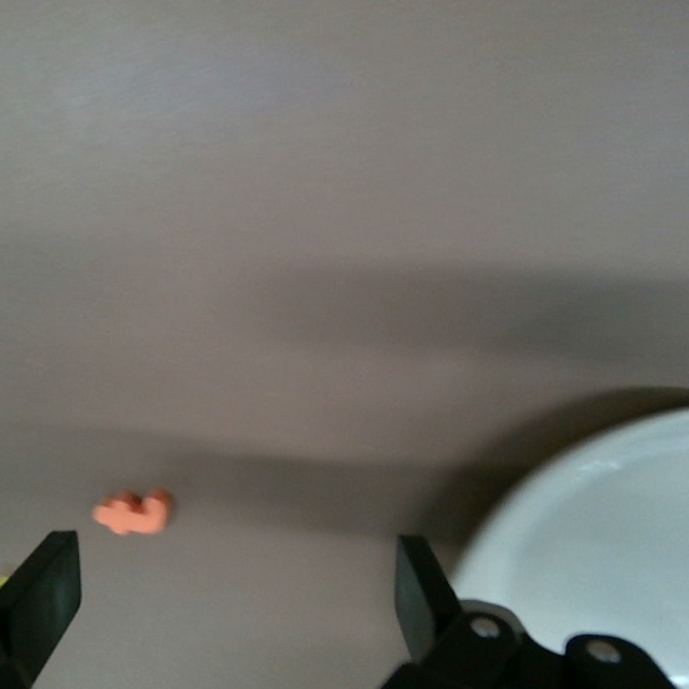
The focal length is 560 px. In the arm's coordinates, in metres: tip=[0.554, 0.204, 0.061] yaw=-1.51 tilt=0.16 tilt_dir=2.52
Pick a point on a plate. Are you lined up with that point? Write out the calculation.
Plate: pixel (612, 541)
Where the gripper would land: (267, 453)
Error right in the picture ≈ 0.138 m
Error up in the picture ≈ -0.032 m
Picture right, in the arm's axes = (cos(yaw), sin(yaw)) = (cos(-1.51), sin(-1.51)) = (0.061, -0.998)
Picture up, in the arm's axes = (-sin(yaw), cos(yaw)) = (0.998, 0.061)
Move = error right × picture right + error up × picture up = 0.138 × (0.061, -0.998) + (-0.032) × (0.998, 0.061) = (-0.024, -0.140) m
New position = tip + move = (0.554, 0.204) + (-0.024, -0.140) = (0.530, 0.064) m
Distance to move = √((-0.024)² + (-0.140)²) = 0.142 m
Lined up (within 0.02 m)? 0.142 ≥ 0.02, so no
